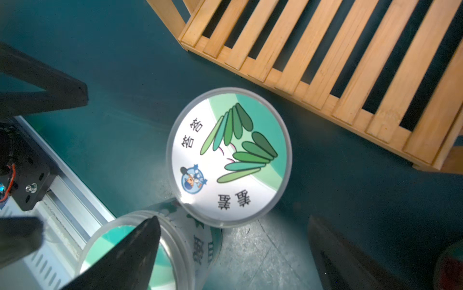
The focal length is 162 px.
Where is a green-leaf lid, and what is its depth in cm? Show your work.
Position in the image: (229, 156)
Endpoints: (167, 169), (291, 144)
Apparent span = √((291 − 167)² + (169 − 144)²) = 126 px
Actual span ≈ 8.3 cm
Distance from the camera = focal length × actual span / apparent span = 162 × 8.3 / 126 = 10.7 cm
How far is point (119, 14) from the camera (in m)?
0.26
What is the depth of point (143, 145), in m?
0.22
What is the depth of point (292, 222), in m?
0.17
